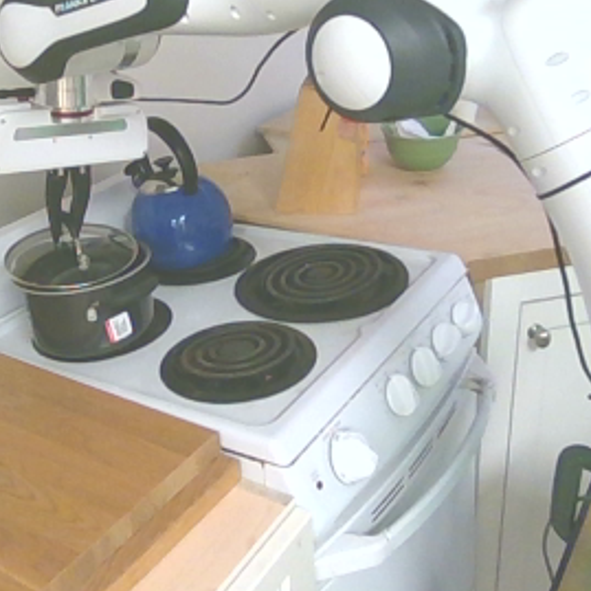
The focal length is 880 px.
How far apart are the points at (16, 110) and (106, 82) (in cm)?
10.8
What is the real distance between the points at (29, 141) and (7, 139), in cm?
2.6
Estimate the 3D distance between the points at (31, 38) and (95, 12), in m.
0.085
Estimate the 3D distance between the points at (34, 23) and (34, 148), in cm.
21.4
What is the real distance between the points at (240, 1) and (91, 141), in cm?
36.8
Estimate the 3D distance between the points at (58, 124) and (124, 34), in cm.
26.8
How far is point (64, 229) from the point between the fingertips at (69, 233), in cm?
1.8
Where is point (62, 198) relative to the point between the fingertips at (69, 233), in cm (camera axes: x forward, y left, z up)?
-3.3, 0.2, 4.2
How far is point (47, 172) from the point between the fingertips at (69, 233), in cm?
9.2
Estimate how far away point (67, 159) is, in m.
1.055
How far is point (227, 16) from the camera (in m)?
0.763
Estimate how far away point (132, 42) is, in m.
0.922
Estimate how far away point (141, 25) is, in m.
0.780
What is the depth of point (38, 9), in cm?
84.2
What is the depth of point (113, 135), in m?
1.072
